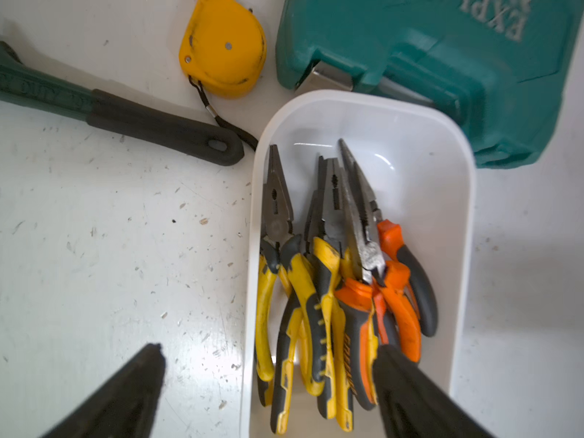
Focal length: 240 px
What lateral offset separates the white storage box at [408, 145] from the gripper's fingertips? For the white storage box: 112 millimeters to the right.
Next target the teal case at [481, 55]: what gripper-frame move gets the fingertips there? Looks like 161 millimeters to the right, 107 millimeters up and 155 millimeters forward.
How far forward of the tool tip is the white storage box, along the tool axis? Approximately 139 millimeters.
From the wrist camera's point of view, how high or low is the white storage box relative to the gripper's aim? Should be 47 millimeters up.
